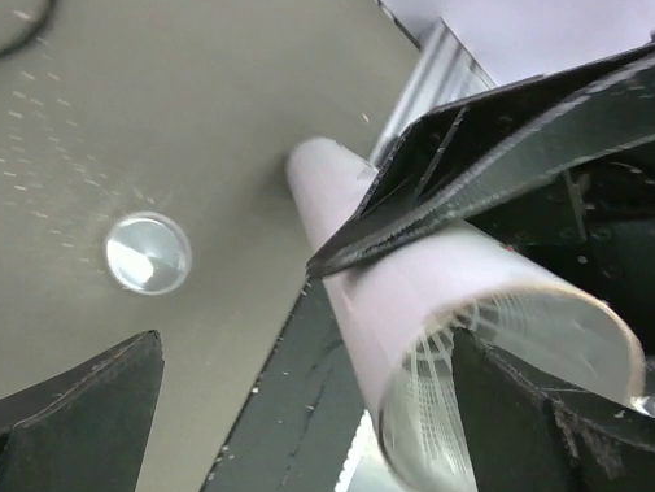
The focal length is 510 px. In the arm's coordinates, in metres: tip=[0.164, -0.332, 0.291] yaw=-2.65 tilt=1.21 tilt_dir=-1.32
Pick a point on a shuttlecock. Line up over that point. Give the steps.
Shuttlecock: pixel (440, 357)
Going straight down, the gripper lands at: (112, 388)
Gap right in the image ≈ 0.034 m
Gap up in the image ≈ -0.005 m (as if seen from straight overhead; perspective puts the point's pixel above the landing spot)
Image right, in the arm's axes = (cos(yaw), sin(yaw)) = (cos(-2.65), sin(-2.65)) = (-0.882, -0.472)
Image up, in the arm's axes = (-sin(yaw), cos(yaw)) = (0.472, -0.882)
Move = gap right × image right + gap up × image up = 0.034 × (-0.882, -0.472) + (-0.005) × (0.472, -0.882) = (-0.032, -0.012) m
Target = tip + move = (0.164, -0.332) + (-0.032, -0.012) = (0.132, -0.344) m
Distance to move = √((-0.032)² + (-0.012)²) = 0.034 m
Lined up before the move (within 0.02 m)? 0.034 ≥ 0.02, so no
